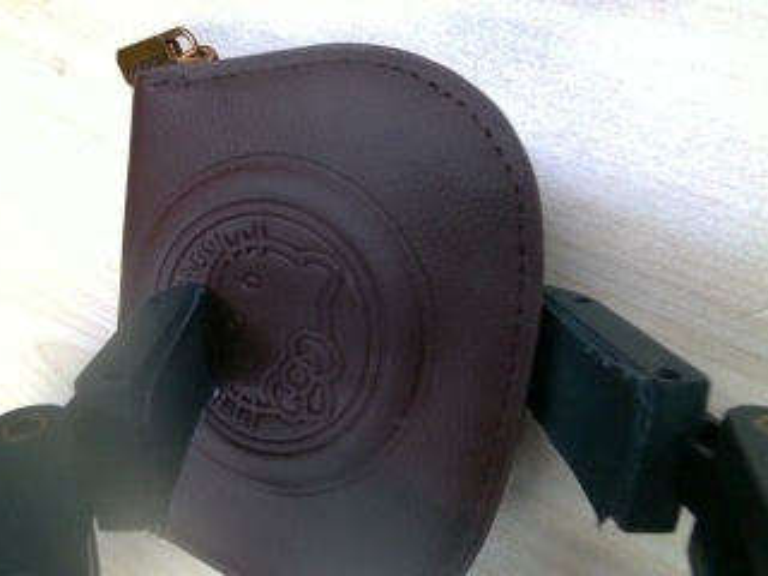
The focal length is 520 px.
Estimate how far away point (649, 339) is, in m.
0.07
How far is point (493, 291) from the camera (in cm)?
8.3
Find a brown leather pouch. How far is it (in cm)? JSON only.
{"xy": [332, 198], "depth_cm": 9.0}
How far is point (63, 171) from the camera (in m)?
0.15
